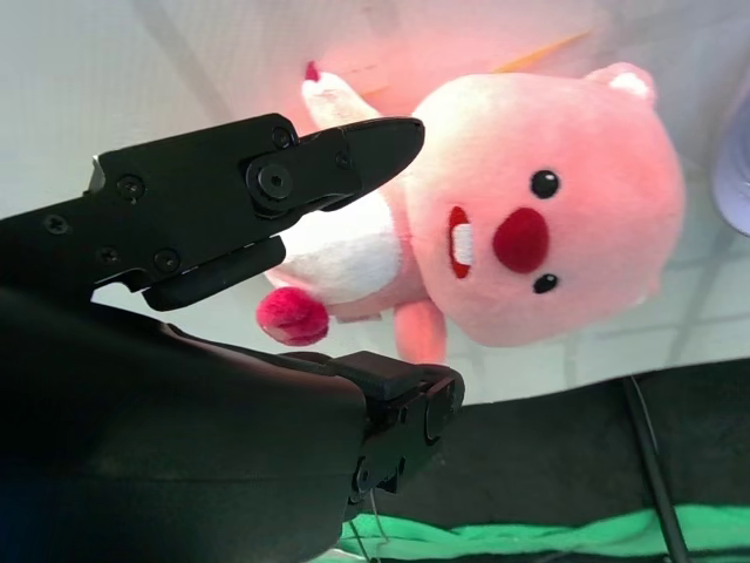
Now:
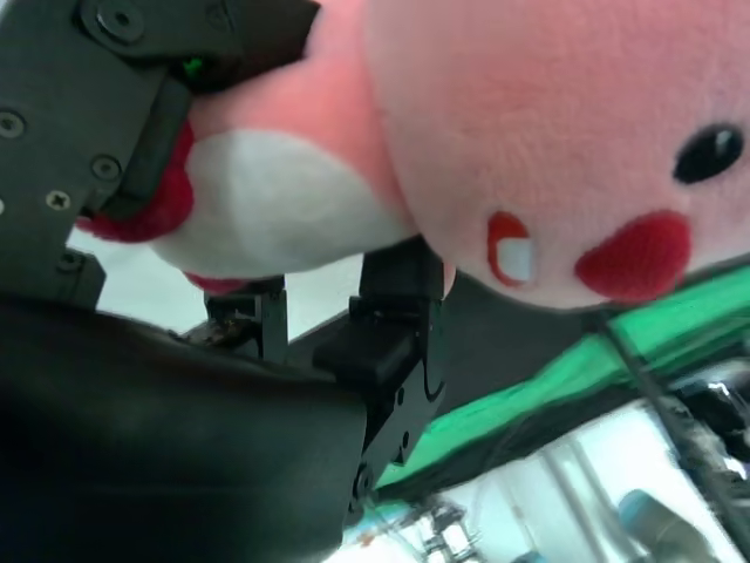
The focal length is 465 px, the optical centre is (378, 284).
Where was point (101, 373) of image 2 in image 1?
on the gripper
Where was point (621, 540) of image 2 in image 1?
out of view
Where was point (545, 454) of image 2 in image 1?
out of view
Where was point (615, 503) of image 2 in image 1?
out of view
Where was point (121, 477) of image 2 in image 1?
on the gripper
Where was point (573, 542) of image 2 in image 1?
out of view
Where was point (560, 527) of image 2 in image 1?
out of view
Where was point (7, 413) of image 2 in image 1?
on the gripper
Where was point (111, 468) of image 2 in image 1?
on the gripper
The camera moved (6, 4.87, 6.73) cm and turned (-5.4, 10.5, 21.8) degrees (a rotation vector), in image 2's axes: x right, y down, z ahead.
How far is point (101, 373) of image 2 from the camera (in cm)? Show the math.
In image 1: it moves with the camera, so can't triangulate
Depth ≈ 5.4 cm
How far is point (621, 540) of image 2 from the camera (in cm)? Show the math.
In image 1: out of view, so can't triangulate
Depth ≈ 86.0 cm
